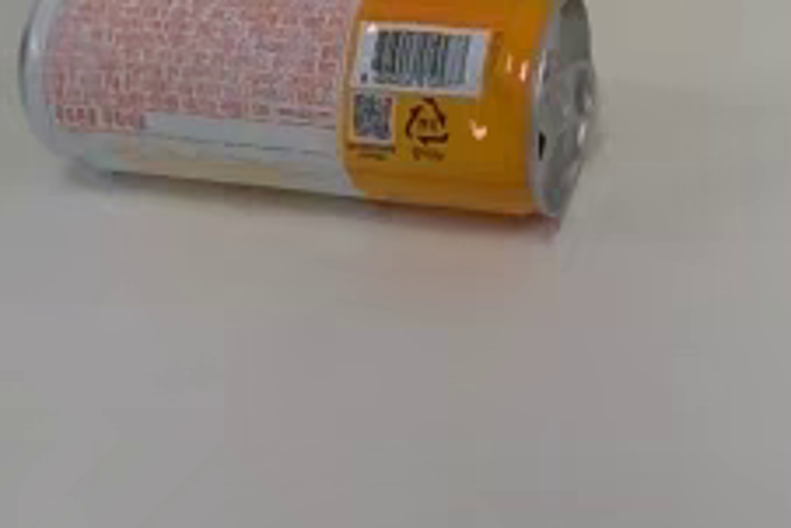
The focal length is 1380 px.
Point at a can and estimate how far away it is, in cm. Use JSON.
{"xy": [428, 96], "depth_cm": 30.3}
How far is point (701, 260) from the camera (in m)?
0.31
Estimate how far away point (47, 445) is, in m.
0.29
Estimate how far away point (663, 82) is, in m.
0.37
